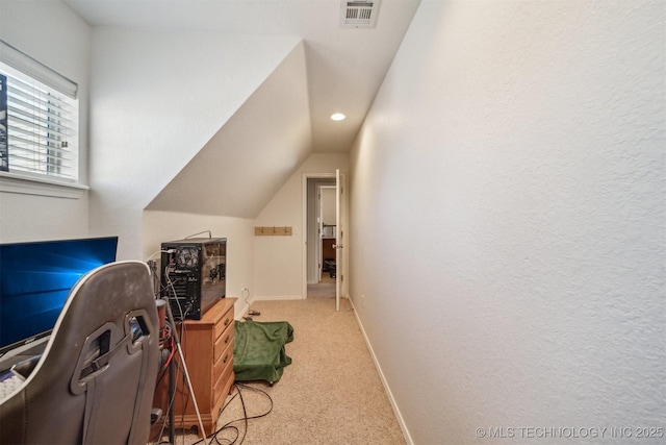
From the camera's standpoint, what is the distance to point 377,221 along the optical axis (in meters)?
2.29

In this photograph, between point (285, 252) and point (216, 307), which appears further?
point (285, 252)

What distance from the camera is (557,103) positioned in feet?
1.86

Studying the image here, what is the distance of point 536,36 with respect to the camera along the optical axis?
2.05 ft

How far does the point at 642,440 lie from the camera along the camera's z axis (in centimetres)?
42

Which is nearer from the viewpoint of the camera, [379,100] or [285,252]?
[379,100]

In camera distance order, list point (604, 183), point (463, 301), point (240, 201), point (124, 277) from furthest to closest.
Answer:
point (240, 201), point (463, 301), point (124, 277), point (604, 183)

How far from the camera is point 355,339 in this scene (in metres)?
2.83

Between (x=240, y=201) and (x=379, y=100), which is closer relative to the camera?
(x=379, y=100)

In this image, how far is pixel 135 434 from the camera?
83cm

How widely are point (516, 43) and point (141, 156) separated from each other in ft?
6.77

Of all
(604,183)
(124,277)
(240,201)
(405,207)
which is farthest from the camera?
(240,201)

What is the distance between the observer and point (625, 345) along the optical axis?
442mm

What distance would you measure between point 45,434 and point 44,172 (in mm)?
1507

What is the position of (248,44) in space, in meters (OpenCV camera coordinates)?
(-0.58, -1.23, 1.70)

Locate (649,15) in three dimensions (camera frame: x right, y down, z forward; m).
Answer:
(0.54, -0.35, 0.42)

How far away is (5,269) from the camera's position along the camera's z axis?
0.87m

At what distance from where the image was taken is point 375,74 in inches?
81.6

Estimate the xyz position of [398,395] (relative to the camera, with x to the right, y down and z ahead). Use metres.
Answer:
(0.44, 1.17, 1.66)

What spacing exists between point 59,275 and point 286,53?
68.7 inches

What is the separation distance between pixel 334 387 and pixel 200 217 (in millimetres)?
1910

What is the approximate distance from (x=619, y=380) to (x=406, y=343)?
1166mm

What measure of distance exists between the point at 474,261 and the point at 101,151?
2280 mm
